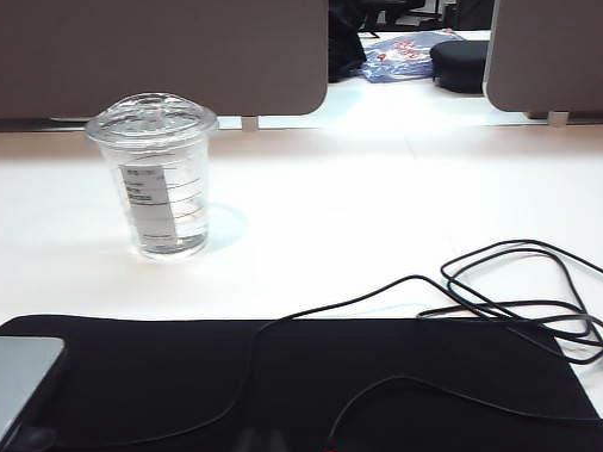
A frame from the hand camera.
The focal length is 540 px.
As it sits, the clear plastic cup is 4.5 inches tall.
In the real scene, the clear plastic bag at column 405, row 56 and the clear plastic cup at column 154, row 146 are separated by 27.6 inches, point to point.
